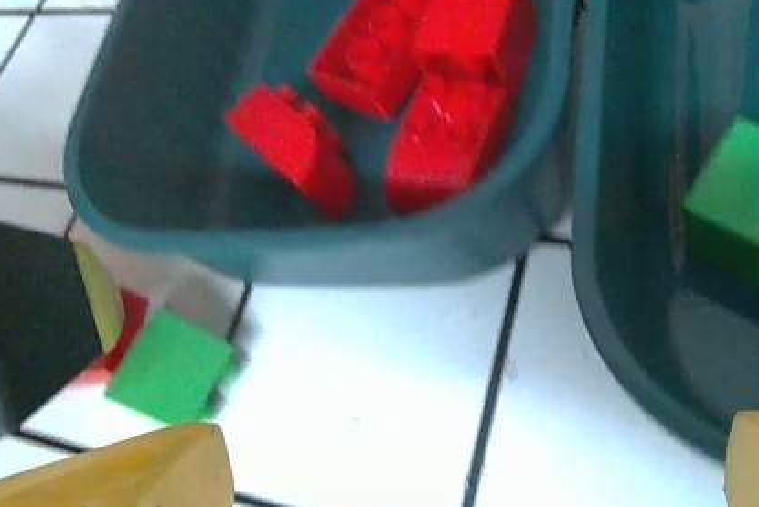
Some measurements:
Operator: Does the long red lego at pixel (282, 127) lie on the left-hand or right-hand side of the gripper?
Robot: left
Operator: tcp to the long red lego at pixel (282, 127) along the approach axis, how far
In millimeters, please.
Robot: 170 millimeters
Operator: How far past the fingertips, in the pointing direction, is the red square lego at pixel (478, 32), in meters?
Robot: 0.178 meters
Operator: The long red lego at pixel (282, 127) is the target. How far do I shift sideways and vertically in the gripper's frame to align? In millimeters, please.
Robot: 65 millimeters to the left, 21 millimeters down
